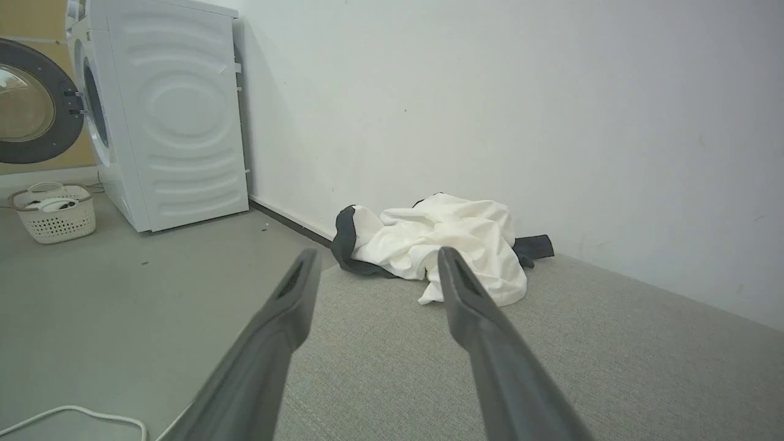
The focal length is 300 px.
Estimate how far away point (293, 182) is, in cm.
132.8
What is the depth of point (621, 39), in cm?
51.7
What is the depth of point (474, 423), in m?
0.246
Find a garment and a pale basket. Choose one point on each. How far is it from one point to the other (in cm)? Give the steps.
Garment: at (388, 244), depth ~ 43.5 cm
Pale basket: at (61, 225), depth ~ 120.2 cm
Offset in the image plane ~ 136.6 cm
Depth offset = 120.2 - 43.5 = 76.7 cm
Distance = sqrt(offset in the image plane**2 + depth offset**2) = sqrt(136.6**2 + 76.7**2) = 156.7 cm
